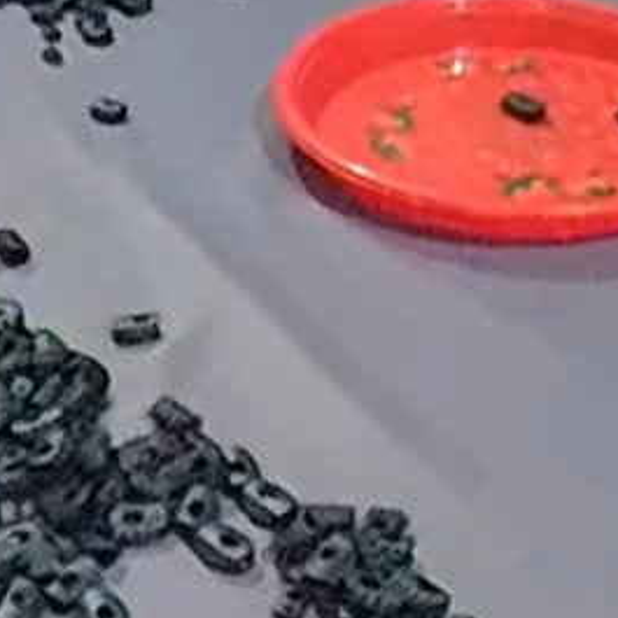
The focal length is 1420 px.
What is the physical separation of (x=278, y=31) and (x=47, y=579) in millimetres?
511

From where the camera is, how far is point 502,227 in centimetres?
69.1

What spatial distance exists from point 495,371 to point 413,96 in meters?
0.267

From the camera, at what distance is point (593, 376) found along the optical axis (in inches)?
24.40

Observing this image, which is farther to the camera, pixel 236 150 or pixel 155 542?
pixel 236 150

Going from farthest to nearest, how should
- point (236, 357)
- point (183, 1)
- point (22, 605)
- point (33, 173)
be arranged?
point (183, 1) → point (33, 173) → point (236, 357) → point (22, 605)

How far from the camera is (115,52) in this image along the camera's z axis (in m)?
0.893

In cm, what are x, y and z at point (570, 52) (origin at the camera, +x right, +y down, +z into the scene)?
(15.5, -15.2, 84.5)

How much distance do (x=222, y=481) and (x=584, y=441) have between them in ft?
0.486

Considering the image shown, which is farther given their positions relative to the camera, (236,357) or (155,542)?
(236,357)

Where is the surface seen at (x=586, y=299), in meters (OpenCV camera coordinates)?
(0.129, -0.004, 0.661)

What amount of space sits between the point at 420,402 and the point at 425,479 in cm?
3.5

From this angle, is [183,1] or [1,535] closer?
[1,535]

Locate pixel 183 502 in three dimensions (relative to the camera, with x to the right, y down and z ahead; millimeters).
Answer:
(-48, 73, 535)

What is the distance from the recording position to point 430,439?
0.579m

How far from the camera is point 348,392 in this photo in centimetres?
60.9

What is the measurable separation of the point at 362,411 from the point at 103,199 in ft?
0.699

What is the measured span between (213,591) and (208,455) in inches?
2.44

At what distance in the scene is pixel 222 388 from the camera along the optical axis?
604 mm

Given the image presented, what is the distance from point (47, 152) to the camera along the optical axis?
0.788 metres

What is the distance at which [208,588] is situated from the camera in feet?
1.663

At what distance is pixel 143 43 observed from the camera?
909 mm

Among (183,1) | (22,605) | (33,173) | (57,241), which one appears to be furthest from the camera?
(183,1)
